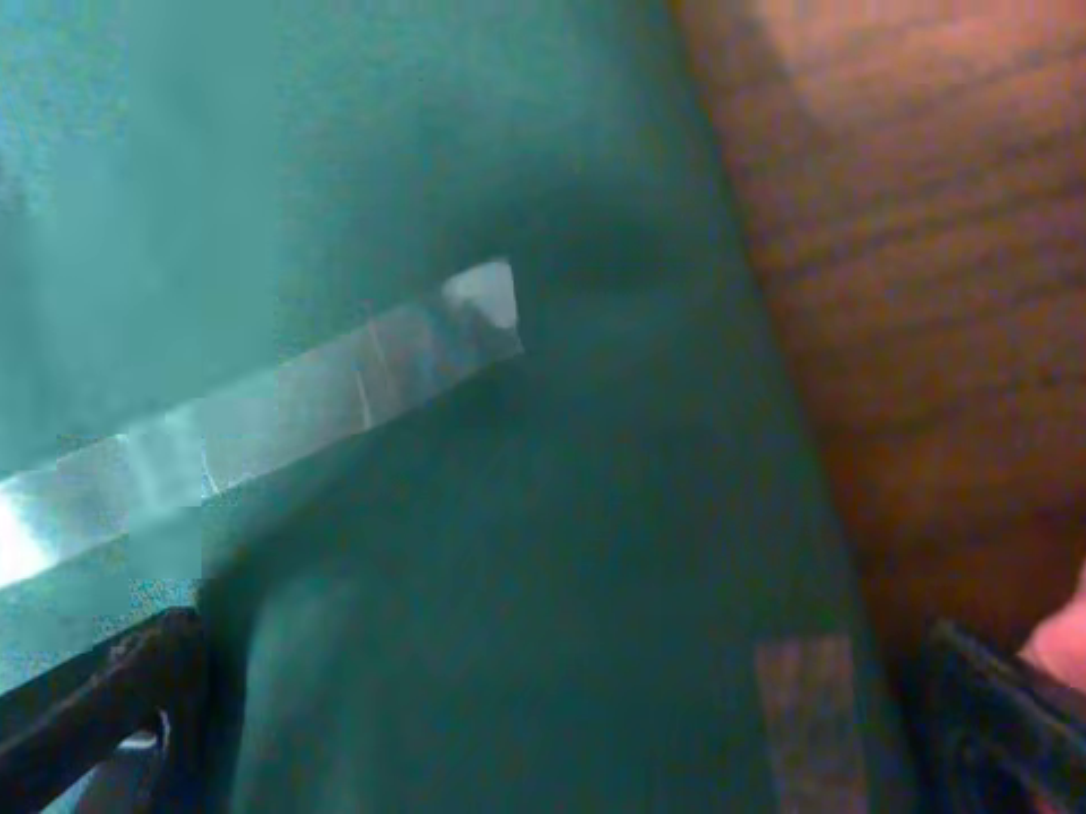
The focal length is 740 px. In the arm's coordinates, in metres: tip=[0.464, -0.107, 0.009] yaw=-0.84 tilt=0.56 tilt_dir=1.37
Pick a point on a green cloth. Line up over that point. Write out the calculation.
Green cloth: pixel (408, 272)
Where the gripper would land: (555, 673)
Gap right in the picture ≈ -0.020 m
Gap up in the picture ≈ 0.053 m
Picture right, in the arm's axes = (cos(yaw), sin(yaw)) = (cos(-0.84), sin(-0.84)) = (0.667, -0.745)
Picture up, in the arm's axes = (-sin(yaw), cos(yaw)) = (0.745, 0.667)
Move = gap right * picture right + gap up * picture up = -0.020 * (0.667, -0.745) + 0.053 * (0.745, 0.667) = (0.026, 0.050) m
Goal = tip + move = (0.464, -0.107) + (0.026, 0.050) = (0.490, -0.057) m
Distance to move = sqrt(0.026^2 + 0.050^2) = 0.056 m
Lined up to begin with (within 0.02 m)? 0.056 >= 0.02, so no
